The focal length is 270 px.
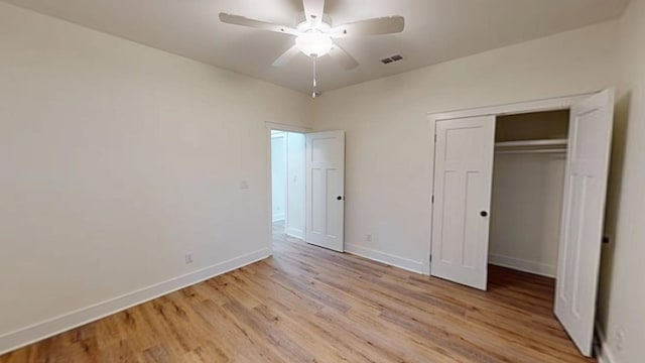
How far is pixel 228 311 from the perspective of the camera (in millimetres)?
2730

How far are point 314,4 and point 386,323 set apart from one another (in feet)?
8.71

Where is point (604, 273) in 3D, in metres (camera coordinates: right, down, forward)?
(2.28, 0.75, 2.17)

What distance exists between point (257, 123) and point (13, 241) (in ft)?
8.93

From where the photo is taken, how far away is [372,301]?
9.50 ft

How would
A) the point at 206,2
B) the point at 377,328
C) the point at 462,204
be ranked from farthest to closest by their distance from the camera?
the point at 462,204 > the point at 377,328 > the point at 206,2

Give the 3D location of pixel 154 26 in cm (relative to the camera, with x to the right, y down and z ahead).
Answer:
(-153, -141, 245)

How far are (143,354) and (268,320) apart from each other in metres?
1.01

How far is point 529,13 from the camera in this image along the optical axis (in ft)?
7.30

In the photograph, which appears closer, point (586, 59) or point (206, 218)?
point (586, 59)

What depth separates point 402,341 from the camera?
7.45 ft

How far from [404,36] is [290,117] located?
2.29 metres

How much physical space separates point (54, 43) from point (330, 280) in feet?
11.8

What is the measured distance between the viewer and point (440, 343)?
224cm

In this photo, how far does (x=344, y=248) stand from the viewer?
14.6 feet

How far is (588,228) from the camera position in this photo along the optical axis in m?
2.10

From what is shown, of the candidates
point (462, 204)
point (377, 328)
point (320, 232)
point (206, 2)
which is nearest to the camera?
point (206, 2)

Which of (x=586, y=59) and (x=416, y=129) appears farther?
(x=416, y=129)

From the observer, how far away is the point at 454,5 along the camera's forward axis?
2105 millimetres

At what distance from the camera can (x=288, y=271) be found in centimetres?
368

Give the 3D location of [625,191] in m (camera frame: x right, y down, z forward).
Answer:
(2.14, 0.07, 1.90)

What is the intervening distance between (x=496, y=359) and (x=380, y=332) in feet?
2.89

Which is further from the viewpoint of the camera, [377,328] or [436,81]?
[436,81]
